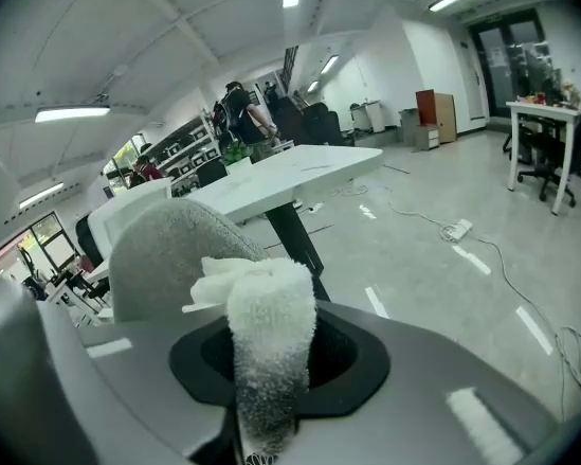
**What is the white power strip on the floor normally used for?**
It's normally used to plug several electrical devices into one outlet.

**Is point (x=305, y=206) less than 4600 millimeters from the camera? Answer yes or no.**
yes

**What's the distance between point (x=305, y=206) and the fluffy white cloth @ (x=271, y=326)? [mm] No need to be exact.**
approx. 1855 millimeters

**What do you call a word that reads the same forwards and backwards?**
A palindrome

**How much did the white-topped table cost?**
The photo can't tell me what the table cost.

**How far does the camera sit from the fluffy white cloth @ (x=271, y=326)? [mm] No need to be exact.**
approx. 71 millimeters

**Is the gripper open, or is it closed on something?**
It looks closed on a fluffy piece of fabric.

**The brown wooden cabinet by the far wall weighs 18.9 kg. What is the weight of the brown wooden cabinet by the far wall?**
The brown wooden cabinet weighs 18.9 kg.

